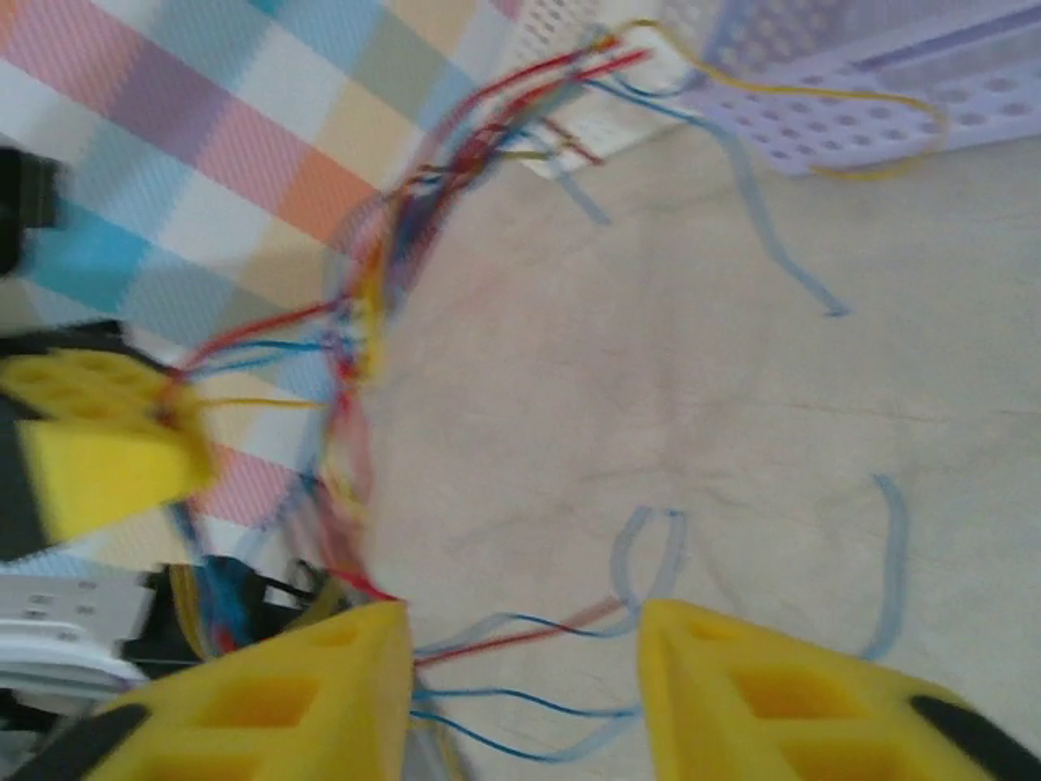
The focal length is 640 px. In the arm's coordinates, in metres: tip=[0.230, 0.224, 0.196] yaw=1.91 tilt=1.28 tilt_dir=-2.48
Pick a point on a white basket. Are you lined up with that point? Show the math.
White basket: at (963, 56)
Spot straight below the gripper: (982, 772)
Offset right in the picture ≈ 0.103 m (as if seen from straight overhead; perspective puts the point's pixel left of the landing spot)
Offset up in the picture ≈ 0.200 m
Picture right, in the arm's axes = (cos(yaw), sin(yaw)) = (cos(1.91), sin(1.91)) = (-0.333, 0.943)
Picture up, in the arm's axes = (-sin(yaw), cos(yaw)) = (-0.943, -0.333)
Move = offset right * picture right + offset up * picture up = 0.103 * (-0.333, 0.943) + 0.200 * (-0.943, -0.333) = (-0.223, 0.031) m
Goal = tip + move = (0.230, 0.224) + (-0.223, 0.031) = (0.007, 0.255) m
Length of the move = sqrt((-0.223)^2 + 0.031^2) = 0.225 m
Lined up (within 0.02 m)? 0.225 >= 0.02, so no
